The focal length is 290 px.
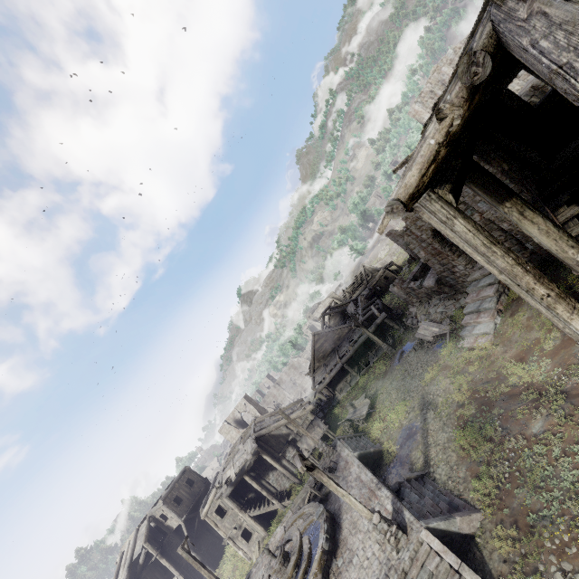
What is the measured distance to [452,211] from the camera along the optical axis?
4270 millimetres

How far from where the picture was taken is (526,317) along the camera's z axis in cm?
1504

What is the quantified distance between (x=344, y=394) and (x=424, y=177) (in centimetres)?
3026

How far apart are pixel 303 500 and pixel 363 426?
6.73m

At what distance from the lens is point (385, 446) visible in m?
17.8

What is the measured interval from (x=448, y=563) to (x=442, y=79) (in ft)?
125

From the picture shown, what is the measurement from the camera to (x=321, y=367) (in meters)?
34.0

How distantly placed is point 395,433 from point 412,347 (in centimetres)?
748

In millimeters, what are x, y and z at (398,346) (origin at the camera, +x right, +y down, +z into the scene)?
(10214, 5383, 27125)

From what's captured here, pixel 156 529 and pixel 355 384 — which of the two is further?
pixel 156 529

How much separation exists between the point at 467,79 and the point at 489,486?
13.2 metres

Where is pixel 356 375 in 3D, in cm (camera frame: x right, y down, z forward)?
(714, 915, 3067)

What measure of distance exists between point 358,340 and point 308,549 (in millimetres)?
19156

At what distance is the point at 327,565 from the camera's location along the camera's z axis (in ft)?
41.0

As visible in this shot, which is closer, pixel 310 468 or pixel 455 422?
pixel 310 468

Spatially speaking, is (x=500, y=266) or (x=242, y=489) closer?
(x=500, y=266)

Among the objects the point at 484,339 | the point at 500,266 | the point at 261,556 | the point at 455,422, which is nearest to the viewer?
the point at 500,266

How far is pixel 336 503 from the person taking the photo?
616 inches

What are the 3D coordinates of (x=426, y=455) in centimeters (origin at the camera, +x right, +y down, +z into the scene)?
(686, 831, 1448)

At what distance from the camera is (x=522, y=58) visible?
2.64 m

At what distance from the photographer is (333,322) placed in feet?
156

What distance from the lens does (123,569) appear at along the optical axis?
1148 inches

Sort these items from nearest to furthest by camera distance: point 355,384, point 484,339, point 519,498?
point 519,498 → point 484,339 → point 355,384
